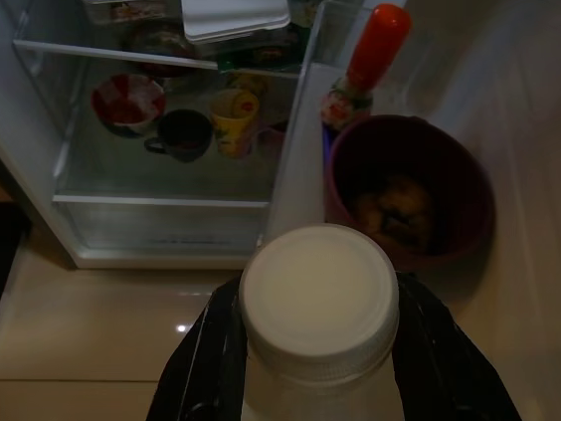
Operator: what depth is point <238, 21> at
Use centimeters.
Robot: 54.3 cm.
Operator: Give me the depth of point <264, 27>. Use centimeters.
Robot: Approximately 54.2 cm.
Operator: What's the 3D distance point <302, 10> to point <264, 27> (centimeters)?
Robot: Roughly 15.0 cm in a straight line.
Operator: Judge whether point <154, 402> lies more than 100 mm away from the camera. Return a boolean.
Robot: false
